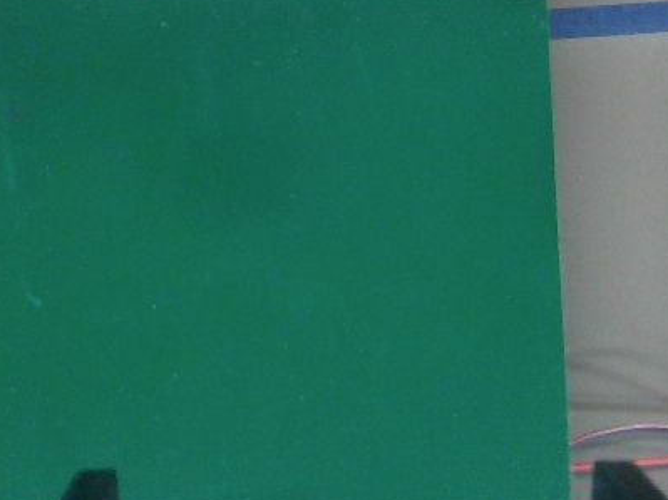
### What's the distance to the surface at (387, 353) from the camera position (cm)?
The surface at (387, 353) sits about 19 cm away.

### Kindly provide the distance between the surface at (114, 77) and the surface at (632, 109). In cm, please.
My estimate is 17 cm.

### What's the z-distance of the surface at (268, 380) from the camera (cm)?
Its depth is about 19 cm.

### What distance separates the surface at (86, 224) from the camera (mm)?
The surface at (86, 224) sits about 183 mm away.

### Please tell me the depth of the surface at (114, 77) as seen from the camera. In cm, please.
18 cm.

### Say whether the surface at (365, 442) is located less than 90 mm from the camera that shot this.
no

